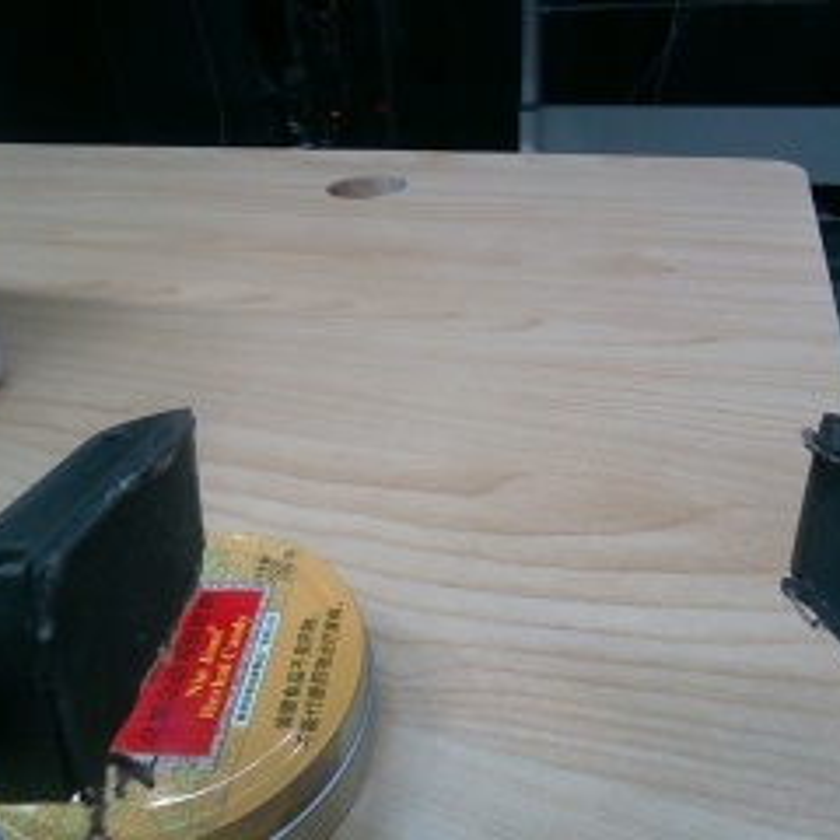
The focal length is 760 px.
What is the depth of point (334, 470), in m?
0.22
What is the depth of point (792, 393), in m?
0.24
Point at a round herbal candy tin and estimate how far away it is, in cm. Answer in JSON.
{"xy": [239, 740], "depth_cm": 12.3}
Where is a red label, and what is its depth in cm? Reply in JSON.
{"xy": [173, 726], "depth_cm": 12.6}
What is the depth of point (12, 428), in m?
0.26
